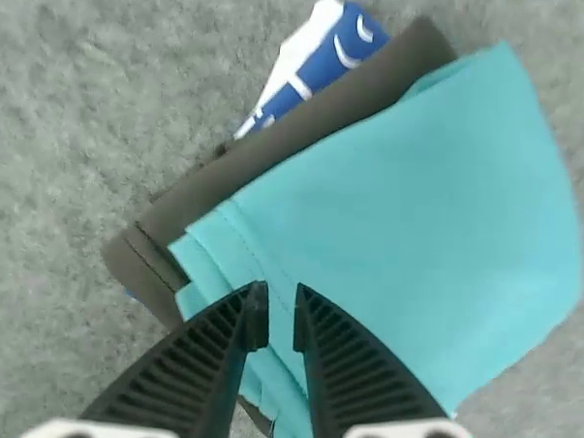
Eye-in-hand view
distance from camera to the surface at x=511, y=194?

0.180 metres.

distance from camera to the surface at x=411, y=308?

0.179 metres.

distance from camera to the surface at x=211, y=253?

0.156 metres.

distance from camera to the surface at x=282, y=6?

0.224 metres.

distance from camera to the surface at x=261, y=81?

0.227 metres.

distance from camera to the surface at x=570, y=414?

0.309 metres.

